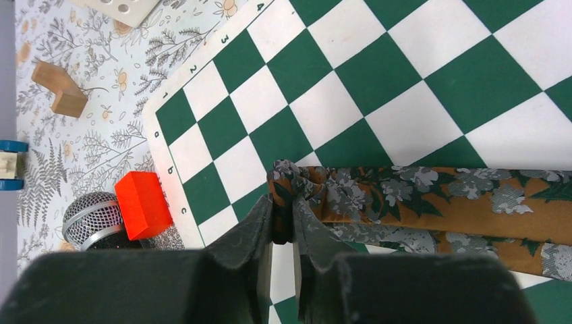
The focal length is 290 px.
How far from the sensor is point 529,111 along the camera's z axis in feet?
0.45

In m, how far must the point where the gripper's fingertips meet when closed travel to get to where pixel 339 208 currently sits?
0.03

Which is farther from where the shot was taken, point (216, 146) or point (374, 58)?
point (216, 146)

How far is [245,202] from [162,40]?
0.570 ft

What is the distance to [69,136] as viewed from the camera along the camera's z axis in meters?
0.33

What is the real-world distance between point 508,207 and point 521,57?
74 mm

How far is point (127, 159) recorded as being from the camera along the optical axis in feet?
0.90

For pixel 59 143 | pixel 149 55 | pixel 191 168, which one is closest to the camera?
pixel 191 168

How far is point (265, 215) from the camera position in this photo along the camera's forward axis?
0.366 feet

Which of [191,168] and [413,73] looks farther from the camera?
[191,168]

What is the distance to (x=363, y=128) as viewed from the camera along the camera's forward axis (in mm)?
172

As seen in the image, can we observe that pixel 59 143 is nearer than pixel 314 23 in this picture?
No

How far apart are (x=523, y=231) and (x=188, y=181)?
21.3 centimetres

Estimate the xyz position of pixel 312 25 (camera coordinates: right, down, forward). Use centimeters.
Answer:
(1.7, -9.3, 19.3)

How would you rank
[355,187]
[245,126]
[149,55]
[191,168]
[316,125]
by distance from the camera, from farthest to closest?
[149,55]
[191,168]
[245,126]
[316,125]
[355,187]

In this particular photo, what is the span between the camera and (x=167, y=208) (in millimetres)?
243

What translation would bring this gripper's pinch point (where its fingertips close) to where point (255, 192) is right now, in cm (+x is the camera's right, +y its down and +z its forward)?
(-2.0, 0.0, 5.4)

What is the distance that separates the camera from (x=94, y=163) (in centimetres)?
29.9

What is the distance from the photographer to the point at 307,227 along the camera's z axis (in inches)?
3.90

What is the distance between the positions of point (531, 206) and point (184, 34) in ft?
0.88

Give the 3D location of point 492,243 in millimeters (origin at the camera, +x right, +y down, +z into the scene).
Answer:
(95, 36, 133)

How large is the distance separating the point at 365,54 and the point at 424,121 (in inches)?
2.14

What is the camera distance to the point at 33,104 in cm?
37.3

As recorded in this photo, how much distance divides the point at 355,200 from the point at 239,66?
0.438 ft

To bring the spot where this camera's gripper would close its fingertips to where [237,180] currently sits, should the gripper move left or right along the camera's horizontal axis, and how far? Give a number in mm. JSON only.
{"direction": "left", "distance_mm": 34}

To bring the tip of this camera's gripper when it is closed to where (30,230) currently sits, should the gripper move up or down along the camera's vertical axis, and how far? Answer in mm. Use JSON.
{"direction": "down", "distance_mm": 61}

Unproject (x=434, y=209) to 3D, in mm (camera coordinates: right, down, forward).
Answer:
(71, 21, 139)
